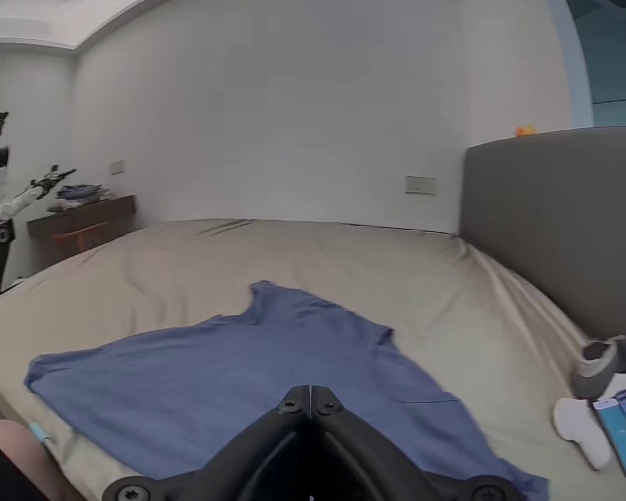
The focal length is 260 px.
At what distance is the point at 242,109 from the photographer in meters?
1.39

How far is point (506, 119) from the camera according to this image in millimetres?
909

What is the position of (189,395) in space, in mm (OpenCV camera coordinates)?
(-175, 199, 296)

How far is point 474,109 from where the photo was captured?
114.1 centimetres

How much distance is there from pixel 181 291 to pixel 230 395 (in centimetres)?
40.8

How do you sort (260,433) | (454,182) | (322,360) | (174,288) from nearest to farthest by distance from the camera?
(260,433) < (322,360) < (174,288) < (454,182)

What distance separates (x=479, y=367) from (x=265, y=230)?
44.49 inches

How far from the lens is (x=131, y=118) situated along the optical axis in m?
1.49

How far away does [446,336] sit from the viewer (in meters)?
0.43

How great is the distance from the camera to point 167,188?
1.61 meters

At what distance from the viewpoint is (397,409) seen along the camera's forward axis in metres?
0.28

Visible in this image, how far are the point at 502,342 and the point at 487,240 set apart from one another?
0.72 m

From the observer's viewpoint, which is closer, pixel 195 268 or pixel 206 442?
pixel 206 442

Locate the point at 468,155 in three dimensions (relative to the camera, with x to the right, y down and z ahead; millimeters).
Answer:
(810, -520, 1155)

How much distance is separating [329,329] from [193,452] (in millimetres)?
318

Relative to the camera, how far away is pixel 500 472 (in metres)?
0.16

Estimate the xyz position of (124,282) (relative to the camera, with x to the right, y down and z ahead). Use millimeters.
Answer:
(-594, 85, 671)

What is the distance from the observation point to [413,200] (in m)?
1.39

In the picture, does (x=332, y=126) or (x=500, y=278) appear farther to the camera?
(x=332, y=126)

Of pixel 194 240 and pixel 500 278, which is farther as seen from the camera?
pixel 194 240

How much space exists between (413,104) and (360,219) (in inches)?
29.12

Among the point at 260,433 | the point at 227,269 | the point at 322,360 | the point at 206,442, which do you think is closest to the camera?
the point at 260,433

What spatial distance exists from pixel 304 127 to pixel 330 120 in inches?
5.96
